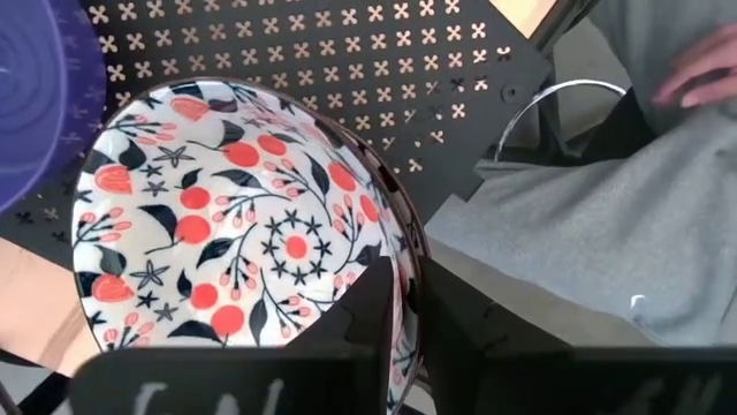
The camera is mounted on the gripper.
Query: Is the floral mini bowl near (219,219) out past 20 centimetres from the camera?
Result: no
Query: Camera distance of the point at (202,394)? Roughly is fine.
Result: about 4 centimetres
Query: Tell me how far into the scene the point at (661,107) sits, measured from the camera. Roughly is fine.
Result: about 51 centimetres
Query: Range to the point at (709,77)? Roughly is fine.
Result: about 45 centimetres
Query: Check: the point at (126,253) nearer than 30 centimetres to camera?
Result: yes
